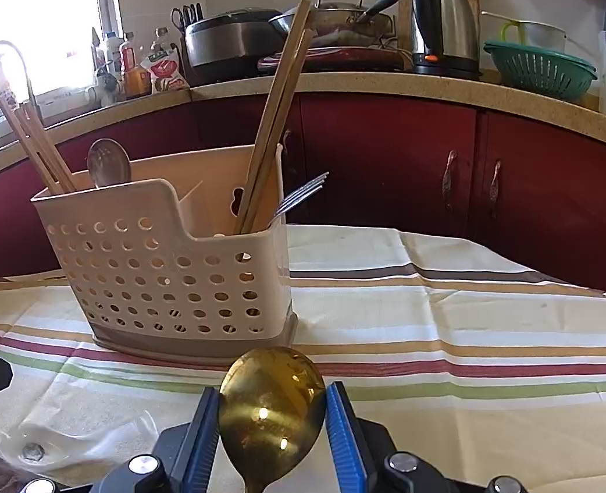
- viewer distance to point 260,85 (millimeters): 733
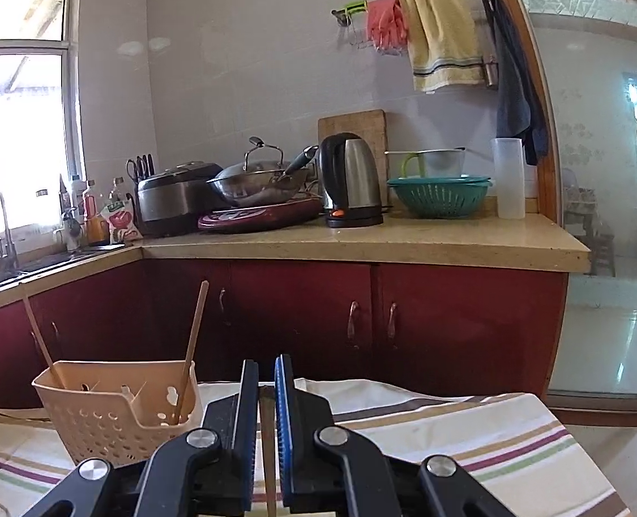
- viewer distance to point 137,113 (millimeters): 1543
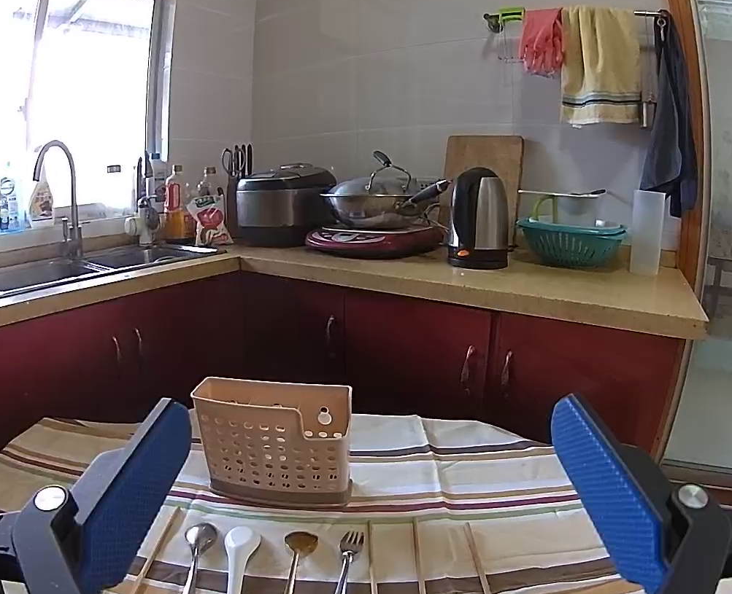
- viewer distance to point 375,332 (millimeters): 1011
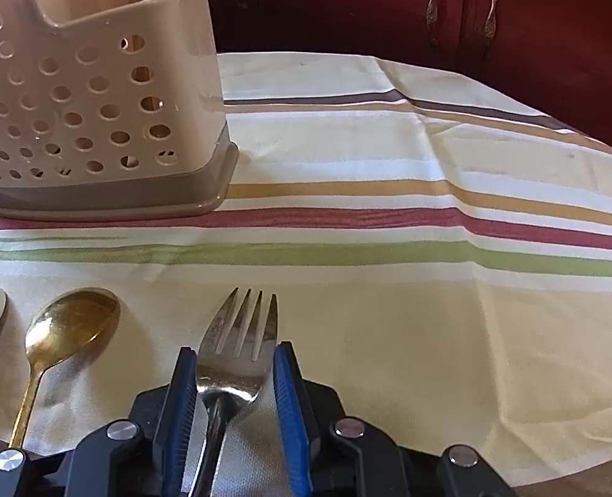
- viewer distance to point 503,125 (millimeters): 256
